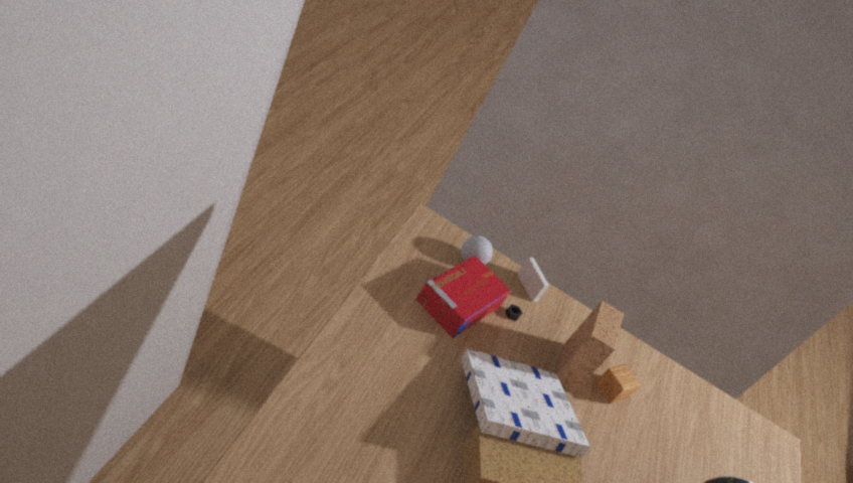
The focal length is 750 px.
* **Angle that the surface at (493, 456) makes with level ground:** 0°
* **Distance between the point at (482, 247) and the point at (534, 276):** 86 mm
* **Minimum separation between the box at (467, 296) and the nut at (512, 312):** 9 mm
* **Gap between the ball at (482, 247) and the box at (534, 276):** 52 mm
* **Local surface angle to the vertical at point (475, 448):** 2°
